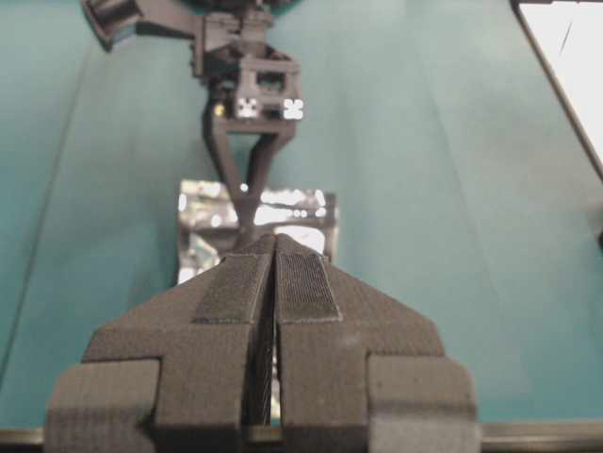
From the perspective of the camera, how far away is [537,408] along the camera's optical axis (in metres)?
0.353

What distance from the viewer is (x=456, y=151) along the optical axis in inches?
19.69

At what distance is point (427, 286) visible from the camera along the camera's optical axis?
1.342 feet

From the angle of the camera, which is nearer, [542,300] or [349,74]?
[542,300]

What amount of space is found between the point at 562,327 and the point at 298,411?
365 millimetres

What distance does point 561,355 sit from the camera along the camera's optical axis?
1.243ft

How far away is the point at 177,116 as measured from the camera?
50.9 centimetres

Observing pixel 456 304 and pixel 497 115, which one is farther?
pixel 497 115

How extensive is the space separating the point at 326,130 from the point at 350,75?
85mm

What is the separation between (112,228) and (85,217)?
0.077ft

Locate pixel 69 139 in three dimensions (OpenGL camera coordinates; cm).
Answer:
(-18.0, 6.8, -48.6)

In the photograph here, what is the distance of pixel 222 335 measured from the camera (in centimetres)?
8.8

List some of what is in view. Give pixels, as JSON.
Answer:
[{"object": "bag", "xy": [203, 217]}]

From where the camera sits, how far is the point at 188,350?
3.37 inches

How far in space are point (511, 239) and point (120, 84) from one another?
1.170 ft

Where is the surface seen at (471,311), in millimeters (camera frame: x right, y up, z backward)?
(120, -59, -397)

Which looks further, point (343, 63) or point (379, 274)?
point (343, 63)

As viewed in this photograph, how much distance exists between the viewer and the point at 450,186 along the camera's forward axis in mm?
473
